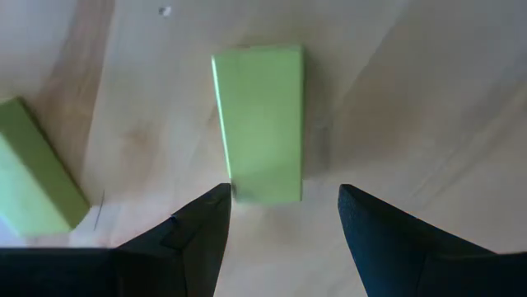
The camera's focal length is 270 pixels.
Put a dot at the midpoint of the yellow-green block located at [44, 206] and the green bar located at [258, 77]: is the green bar to the dot's right or left?

Right.

If the green bar is going to bump into the yellow-green block located at [44, 206] by moving sideways, it has to move which way in the picture, right or left?

Left.

